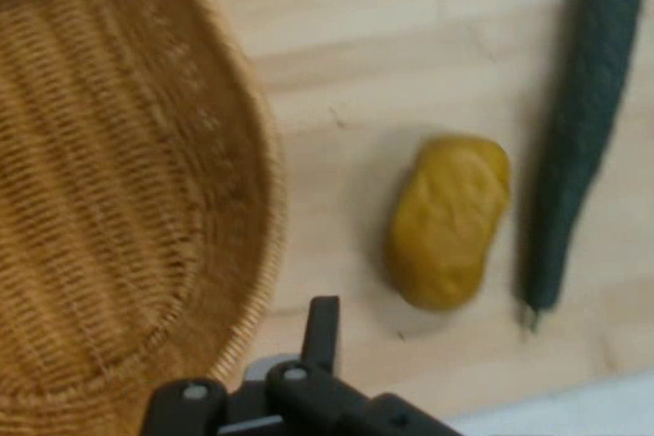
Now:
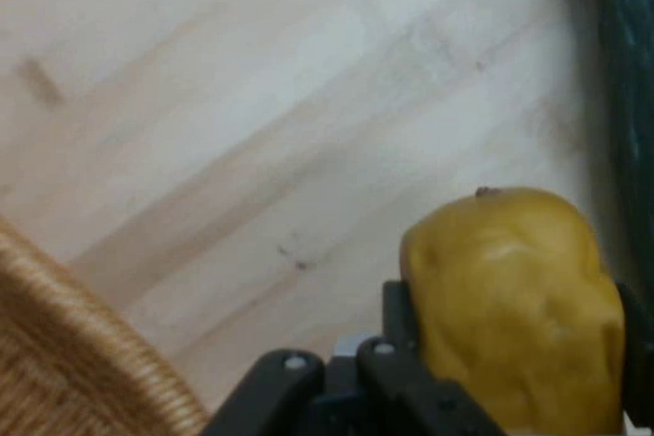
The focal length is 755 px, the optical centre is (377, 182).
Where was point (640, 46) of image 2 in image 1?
[584, 70]
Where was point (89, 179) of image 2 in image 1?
[240, 26]
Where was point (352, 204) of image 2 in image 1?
[386, 103]
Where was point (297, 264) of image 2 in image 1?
[338, 122]
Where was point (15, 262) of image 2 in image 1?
[219, 17]
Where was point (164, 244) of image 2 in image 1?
[267, 79]
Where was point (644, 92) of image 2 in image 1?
[577, 94]
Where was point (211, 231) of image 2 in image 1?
[297, 83]
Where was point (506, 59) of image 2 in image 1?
[509, 60]
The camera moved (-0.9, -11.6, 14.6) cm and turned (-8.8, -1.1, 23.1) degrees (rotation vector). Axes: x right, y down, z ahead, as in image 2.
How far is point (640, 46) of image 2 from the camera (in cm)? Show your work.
Same point in image 1: (584, 70)
Lens distortion: small
With the camera's turn undone = (584, 70) rotated by (8.8, 1.1, -23.1) degrees = (521, -130)
Disparity in y = -130 − 46 = -176 px
Pixels from centre = -130 − 182 = -312 px
Depth = (focal length × move down − pixels from centre × move ahead) ÷ disparity = (755 × (-11.6) − (-312) × 14.6) ÷ (-176) = (-8758 − (-4555.2)) ÷ (-176) = -4202.8 ÷ (-176) = 23.9 cm
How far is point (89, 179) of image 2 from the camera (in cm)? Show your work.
Same point in image 1: (240, 26)
Lens distortion: small
With the camera's turn undone = (240, 26) rotated by (8.8, 1.1, -23.1) degrees = (174, -29)
Disparity in y = -29 − 179 = -208 px
Pixels from centre = -29 − 182 = -211 px
Depth = (focal length × move down − pixels from centre × move ahead) ÷ disparity = (755 × (-11.6) − (-211) × 14.6) ÷ (-208) = (-8758 − (-3080.6)) ÷ (-208) = -5677.4 ÷ (-208) = 27.3 cm
